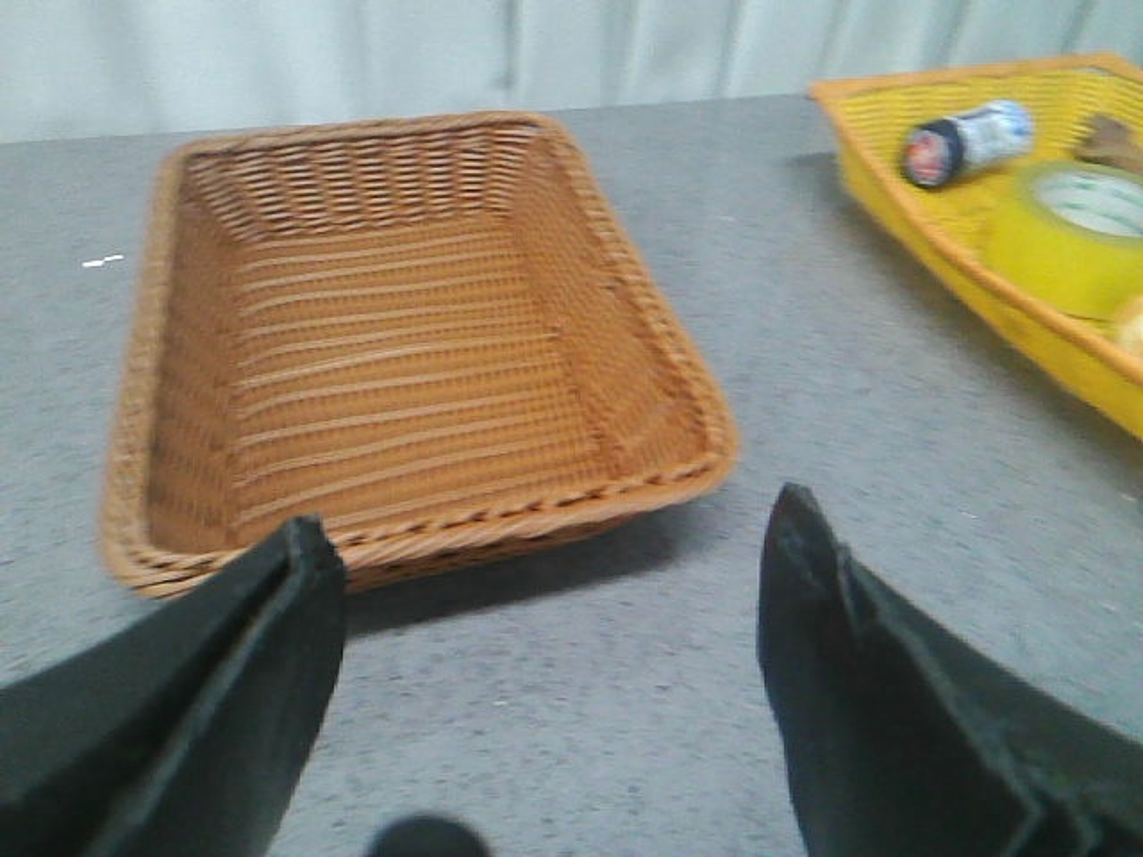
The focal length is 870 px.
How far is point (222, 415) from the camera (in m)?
0.419
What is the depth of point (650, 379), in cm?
40.4
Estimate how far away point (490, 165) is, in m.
0.569
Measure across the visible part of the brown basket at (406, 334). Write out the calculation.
True size: about 24.2 cm
Edge pixels: (124, 378), (678, 325)
Size in pixels = sqrt((678 - 124)^2 + (378 - 325)^2) = 557 px
